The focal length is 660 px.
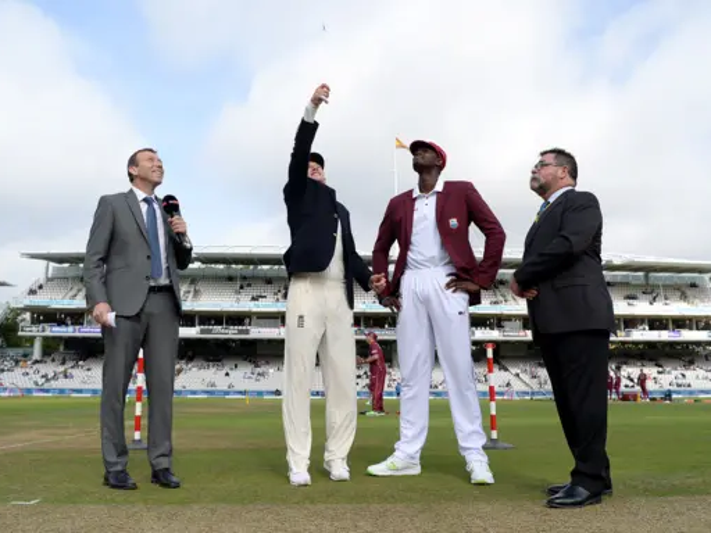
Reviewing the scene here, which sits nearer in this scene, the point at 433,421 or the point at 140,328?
the point at 140,328

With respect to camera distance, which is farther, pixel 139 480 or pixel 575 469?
pixel 139 480

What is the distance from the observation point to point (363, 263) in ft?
15.5

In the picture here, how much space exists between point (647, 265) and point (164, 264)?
187 ft

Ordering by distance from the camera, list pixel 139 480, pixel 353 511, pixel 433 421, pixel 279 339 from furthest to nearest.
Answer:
pixel 279 339 > pixel 433 421 > pixel 139 480 > pixel 353 511

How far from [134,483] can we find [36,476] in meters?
0.81

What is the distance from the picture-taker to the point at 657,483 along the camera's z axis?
12.4 feet

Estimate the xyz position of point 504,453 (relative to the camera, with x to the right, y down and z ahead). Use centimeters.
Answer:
(136, 169, 593)

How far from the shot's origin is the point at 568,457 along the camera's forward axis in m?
5.36

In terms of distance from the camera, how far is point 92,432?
869 cm

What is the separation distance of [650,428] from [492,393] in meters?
3.45

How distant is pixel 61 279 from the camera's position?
57.5 meters

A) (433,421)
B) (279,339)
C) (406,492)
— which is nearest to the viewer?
(406,492)

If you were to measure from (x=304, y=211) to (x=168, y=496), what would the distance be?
6.46ft

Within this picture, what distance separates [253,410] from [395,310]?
1425cm

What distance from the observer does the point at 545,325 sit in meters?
3.61

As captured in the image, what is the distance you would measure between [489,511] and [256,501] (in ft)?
3.78

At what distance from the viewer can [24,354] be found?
56008 mm

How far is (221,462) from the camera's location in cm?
515

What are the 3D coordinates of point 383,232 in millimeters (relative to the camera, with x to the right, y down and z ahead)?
(213, -254, 4894)

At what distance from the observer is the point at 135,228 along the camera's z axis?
170 inches

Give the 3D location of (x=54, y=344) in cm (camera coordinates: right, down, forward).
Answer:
(-3363, 878, 7458)
